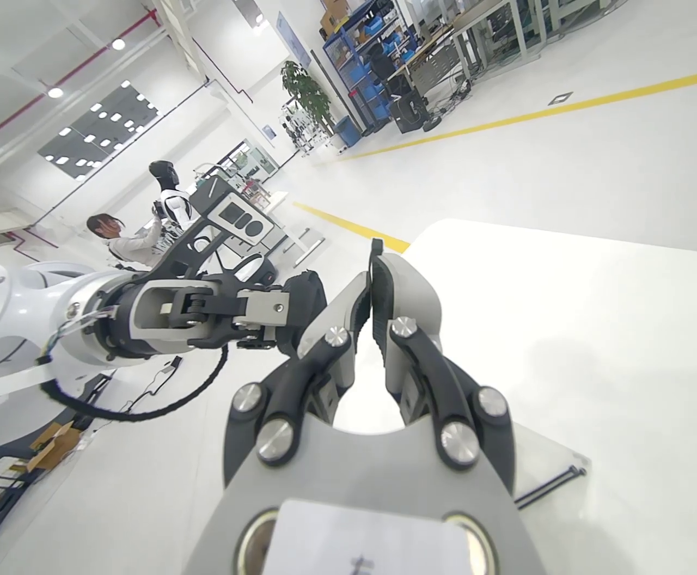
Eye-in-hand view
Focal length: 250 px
Q1. Where along the depth axis is the spot at column 461, row 111, counting from the camera?
A1. Maybe 2.95 meters.

Q2. Please determine how far apart the spot at column 508, row 37 and the spot at column 337, row 59 are.
A2. That's roughly 2.95 meters.

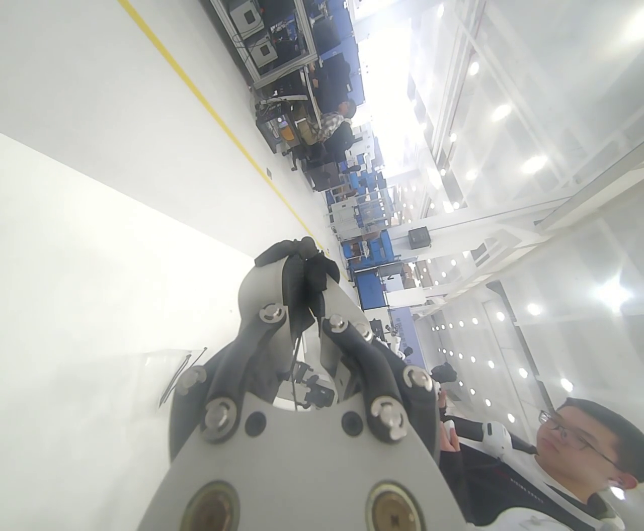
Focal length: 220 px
Q3. Where along the depth axis is the spot at column 457, row 103, counting from the camera?
A3. Maybe 6.92 meters.

Q4. Please determine how far apart the spot at column 166, row 241 and the spot at column 495, row 256 are.
A4. That's roughly 9.86 meters.

